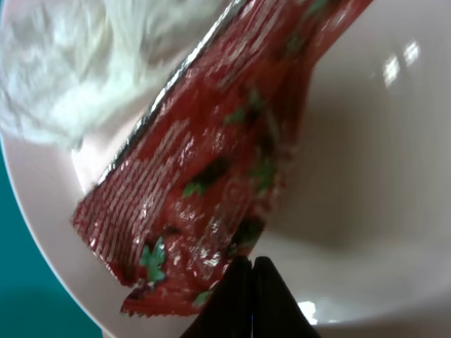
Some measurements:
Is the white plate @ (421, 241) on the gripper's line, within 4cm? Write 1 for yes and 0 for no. 0
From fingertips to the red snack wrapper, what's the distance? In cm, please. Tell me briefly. approx 2.8cm
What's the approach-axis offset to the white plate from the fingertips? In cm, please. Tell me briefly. Roughly 0.9cm ahead of the tips.
